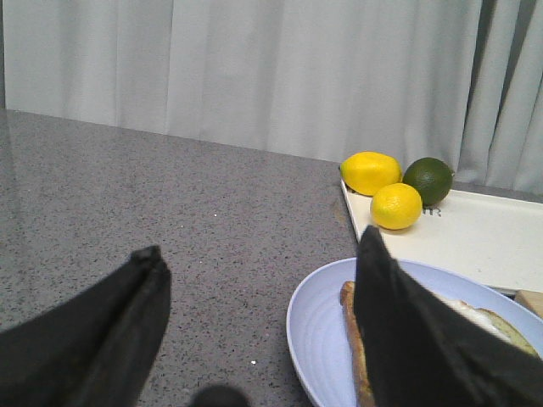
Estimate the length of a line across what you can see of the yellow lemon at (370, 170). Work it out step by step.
Physical size ≈ 7.8 cm
Opposite edges: (346, 183), (394, 159)
Apparent size = √((394 - 346)² + (183 - 159)²) = 54 px
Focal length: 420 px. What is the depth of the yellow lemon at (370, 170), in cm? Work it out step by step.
Distance = focal length × physical size / apparent size = 420 × 7.8 / 54 = 60.7 cm
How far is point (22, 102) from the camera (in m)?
0.748
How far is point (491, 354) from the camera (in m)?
0.070
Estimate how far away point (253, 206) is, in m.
0.538
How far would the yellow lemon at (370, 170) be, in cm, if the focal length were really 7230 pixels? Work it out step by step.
Distance = focal length × physical size / apparent size = 7230 × 7.8 / 54 = 1044.3 cm
